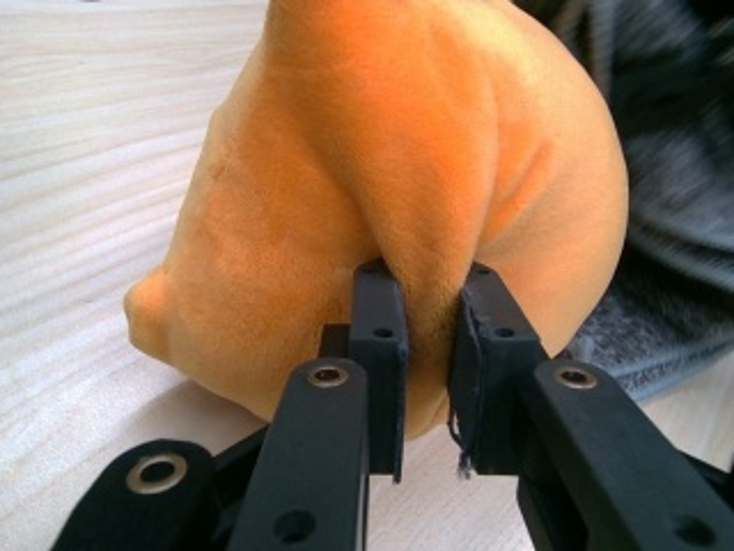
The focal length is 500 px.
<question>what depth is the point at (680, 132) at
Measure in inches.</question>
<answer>6.9 inches</answer>
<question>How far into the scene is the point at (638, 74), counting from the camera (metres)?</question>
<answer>0.170 metres</answer>
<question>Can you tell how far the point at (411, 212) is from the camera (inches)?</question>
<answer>3.6 inches</answer>
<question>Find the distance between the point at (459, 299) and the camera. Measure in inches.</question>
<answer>3.6 inches</answer>
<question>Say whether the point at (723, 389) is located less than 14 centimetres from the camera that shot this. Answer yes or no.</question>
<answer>No</answer>
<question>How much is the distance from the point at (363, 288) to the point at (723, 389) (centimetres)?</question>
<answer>23.0 centimetres</answer>
